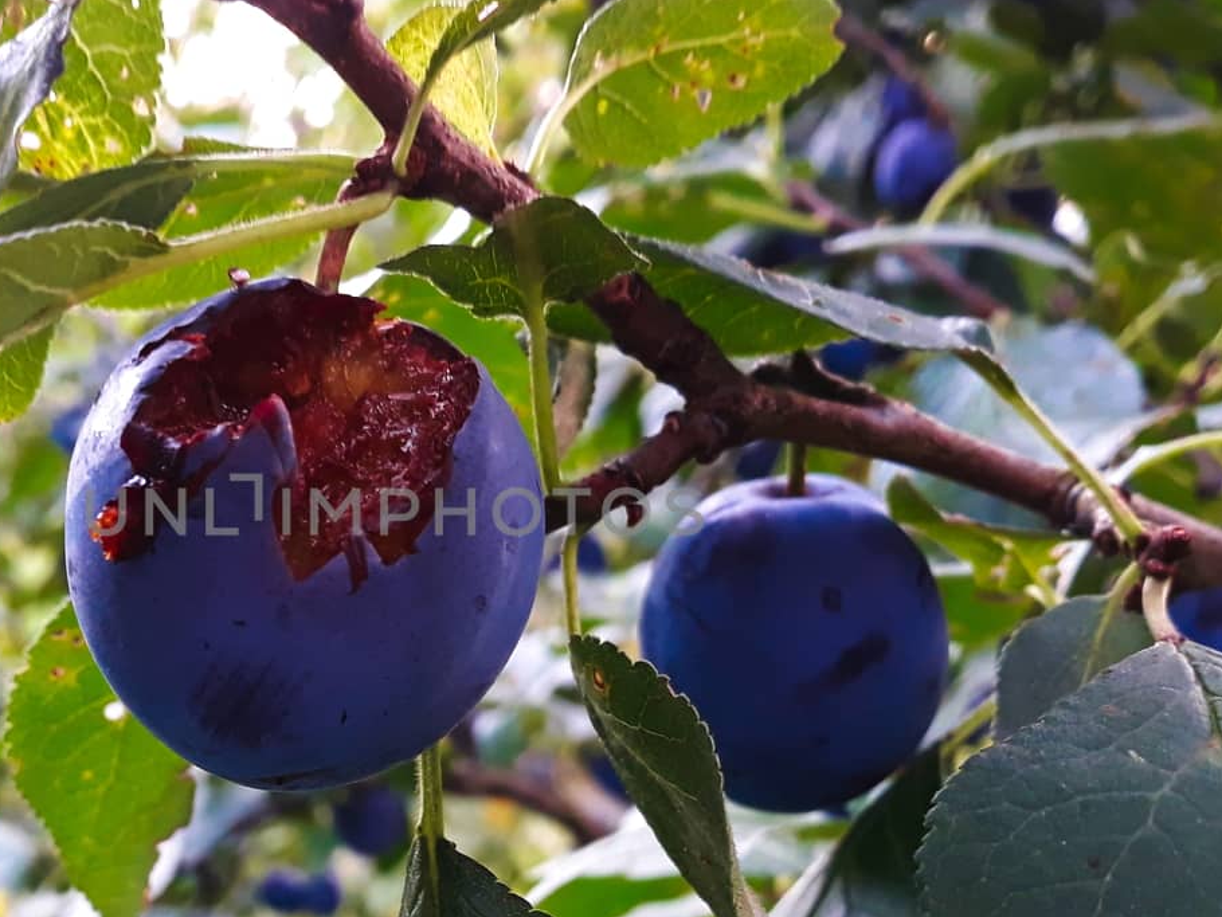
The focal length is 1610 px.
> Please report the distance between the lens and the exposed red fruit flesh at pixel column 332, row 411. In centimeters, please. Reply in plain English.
The exposed red fruit flesh at pixel column 332, row 411 sits about 11.7 centimetres away.
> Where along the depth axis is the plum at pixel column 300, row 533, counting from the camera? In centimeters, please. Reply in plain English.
Maybe 10.8 centimetres.
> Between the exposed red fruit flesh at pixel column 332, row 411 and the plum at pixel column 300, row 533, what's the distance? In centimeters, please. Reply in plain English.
My estimate is 1.3 centimetres.
